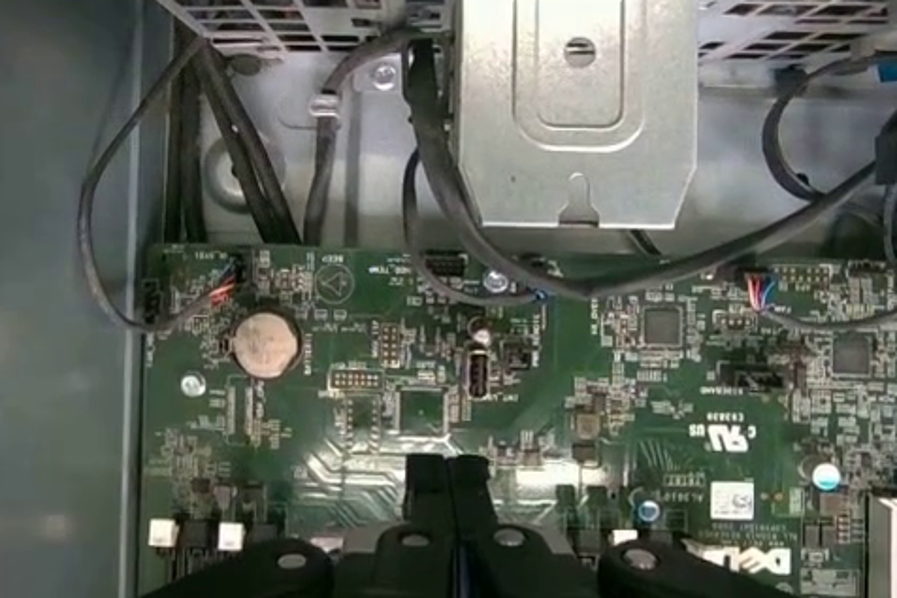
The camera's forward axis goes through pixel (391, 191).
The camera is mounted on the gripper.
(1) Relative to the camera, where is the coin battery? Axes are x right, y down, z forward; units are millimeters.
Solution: -39, 45, 229
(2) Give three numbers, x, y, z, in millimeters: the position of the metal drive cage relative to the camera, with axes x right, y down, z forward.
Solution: 40, -36, 152
